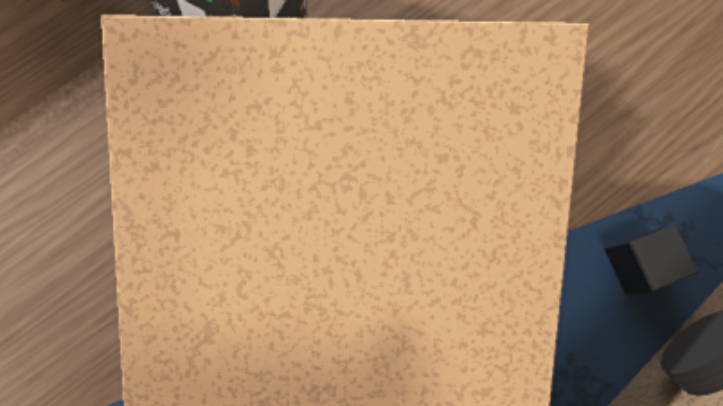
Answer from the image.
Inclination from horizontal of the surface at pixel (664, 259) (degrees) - 0 deg
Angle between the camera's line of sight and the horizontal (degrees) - 77 deg
